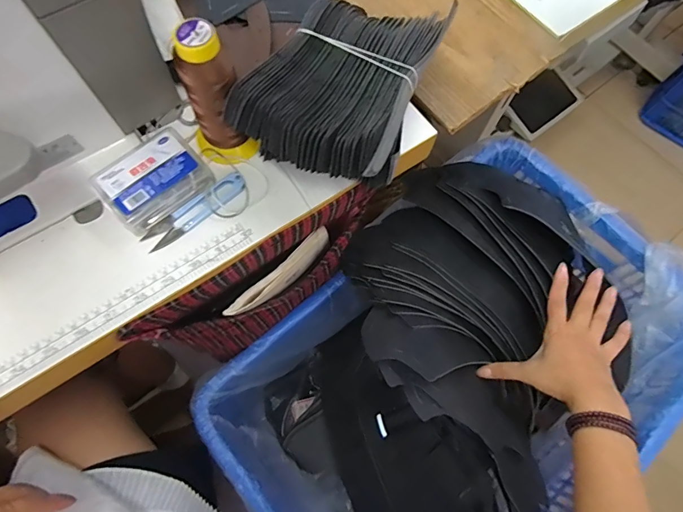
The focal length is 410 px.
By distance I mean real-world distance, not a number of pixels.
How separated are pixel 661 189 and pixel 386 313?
4.245ft

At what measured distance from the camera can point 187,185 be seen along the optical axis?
0.351 meters

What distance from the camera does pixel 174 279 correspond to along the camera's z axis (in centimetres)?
34.6

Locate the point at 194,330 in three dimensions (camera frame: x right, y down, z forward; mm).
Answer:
(-144, 73, 399)

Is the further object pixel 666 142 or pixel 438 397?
pixel 666 142

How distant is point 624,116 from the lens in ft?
4.437

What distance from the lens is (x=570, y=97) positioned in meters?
1.258

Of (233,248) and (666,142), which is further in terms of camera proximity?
(666,142)

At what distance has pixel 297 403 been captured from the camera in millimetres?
649

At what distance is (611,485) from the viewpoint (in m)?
0.318

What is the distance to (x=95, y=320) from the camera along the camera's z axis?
0.332 m

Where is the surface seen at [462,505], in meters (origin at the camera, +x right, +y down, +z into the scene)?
(0.141, 0.292, 0.478)

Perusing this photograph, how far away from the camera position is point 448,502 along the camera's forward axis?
1.588 feet

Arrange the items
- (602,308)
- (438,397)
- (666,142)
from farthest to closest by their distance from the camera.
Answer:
(666,142)
(602,308)
(438,397)

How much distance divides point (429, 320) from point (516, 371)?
10.5cm

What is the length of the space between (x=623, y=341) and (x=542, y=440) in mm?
292

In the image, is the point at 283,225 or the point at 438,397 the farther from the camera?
the point at 438,397

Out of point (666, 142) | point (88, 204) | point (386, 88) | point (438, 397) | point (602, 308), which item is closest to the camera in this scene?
point (386, 88)

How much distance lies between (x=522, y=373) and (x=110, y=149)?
1.525ft

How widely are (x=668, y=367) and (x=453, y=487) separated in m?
0.334

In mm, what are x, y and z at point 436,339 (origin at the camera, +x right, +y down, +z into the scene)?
(103, 91, 443)

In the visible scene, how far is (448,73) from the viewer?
0.416 m

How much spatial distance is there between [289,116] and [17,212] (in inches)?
10.06
